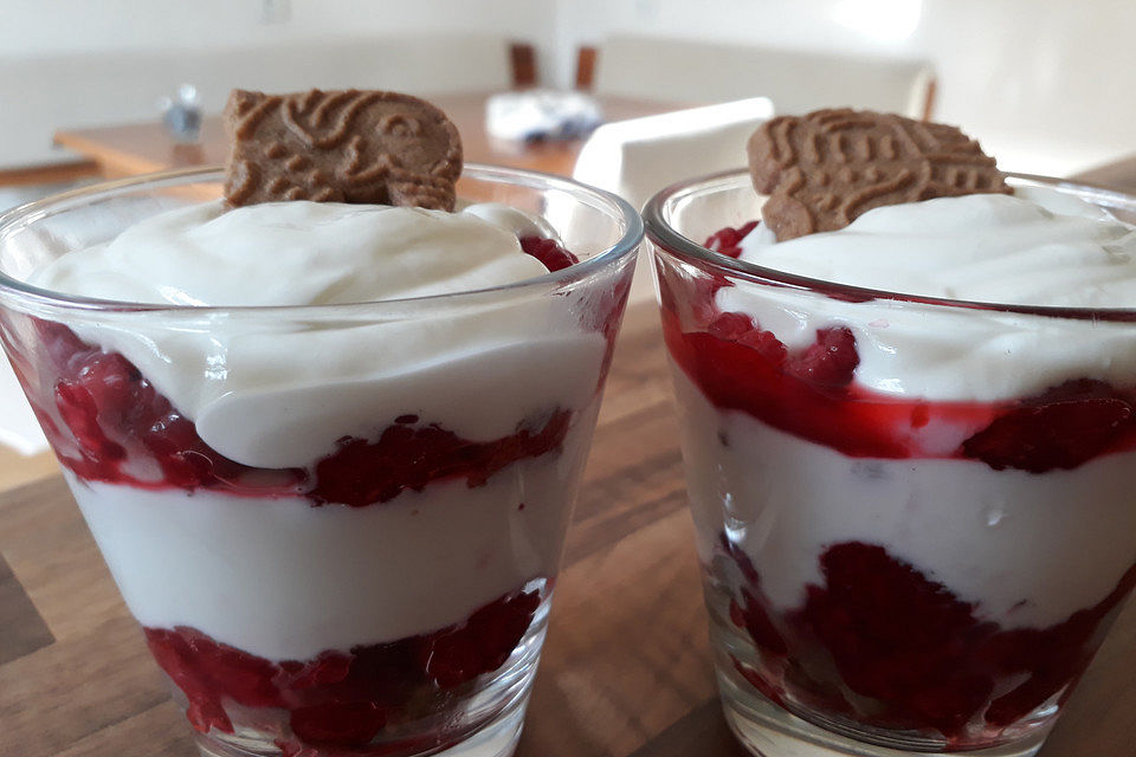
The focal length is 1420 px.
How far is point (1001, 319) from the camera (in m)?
0.179
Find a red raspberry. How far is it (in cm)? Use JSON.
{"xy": [339, 724], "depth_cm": 19.6}
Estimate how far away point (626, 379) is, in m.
0.334
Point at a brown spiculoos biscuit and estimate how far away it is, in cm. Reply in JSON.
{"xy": [859, 168], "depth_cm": 23.5}
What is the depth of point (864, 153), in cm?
23.7
